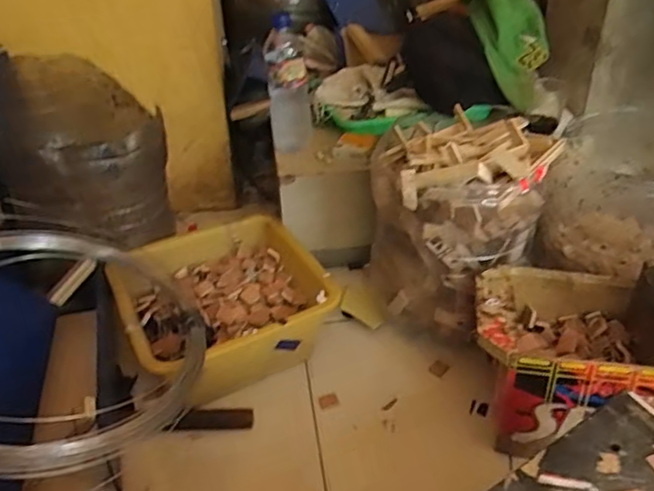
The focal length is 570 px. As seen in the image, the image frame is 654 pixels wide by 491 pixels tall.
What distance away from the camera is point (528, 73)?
995mm

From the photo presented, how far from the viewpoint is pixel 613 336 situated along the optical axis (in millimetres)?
707

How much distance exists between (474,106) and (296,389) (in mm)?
590

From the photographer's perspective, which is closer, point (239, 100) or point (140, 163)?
point (140, 163)

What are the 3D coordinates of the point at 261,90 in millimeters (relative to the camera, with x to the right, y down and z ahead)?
(-141, -333, 1204)

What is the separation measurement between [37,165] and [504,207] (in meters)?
0.631

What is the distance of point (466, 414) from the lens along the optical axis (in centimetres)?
76.2

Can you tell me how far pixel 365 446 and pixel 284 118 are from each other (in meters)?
0.528

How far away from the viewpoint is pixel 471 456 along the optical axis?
706mm

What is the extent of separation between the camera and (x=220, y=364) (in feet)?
2.380

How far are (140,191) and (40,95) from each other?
0.259 m

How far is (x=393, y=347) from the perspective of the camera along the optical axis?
34.01 inches

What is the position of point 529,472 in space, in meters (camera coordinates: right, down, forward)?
(0.162, 0.181, 0.458)

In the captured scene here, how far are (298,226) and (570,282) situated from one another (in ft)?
1.439

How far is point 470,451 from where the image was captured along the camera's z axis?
713mm

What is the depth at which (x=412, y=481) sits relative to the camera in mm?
683

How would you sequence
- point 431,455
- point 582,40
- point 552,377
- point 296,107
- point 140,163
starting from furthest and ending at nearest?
point 582,40, point 296,107, point 140,163, point 431,455, point 552,377

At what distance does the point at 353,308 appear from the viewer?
0.921 m

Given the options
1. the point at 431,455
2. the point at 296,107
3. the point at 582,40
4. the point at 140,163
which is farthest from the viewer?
the point at 582,40

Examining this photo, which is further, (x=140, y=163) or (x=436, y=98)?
(x=436, y=98)

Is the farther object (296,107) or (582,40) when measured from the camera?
(582,40)

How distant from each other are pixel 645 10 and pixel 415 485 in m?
0.992

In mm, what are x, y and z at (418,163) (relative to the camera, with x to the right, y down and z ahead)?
(121, -110, 741)
